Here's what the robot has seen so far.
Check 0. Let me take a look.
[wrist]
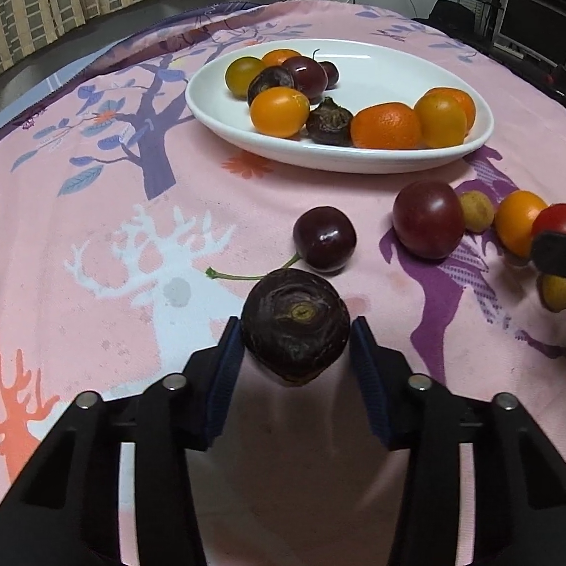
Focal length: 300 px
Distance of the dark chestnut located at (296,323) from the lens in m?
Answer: 0.108 m.
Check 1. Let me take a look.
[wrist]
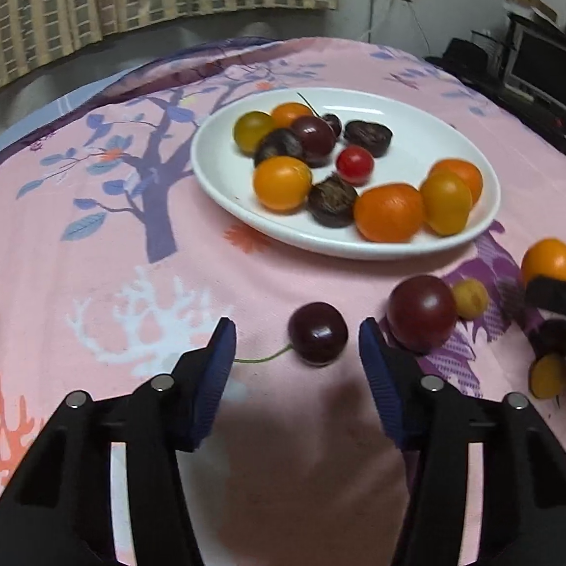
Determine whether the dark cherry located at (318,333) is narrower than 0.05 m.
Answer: yes
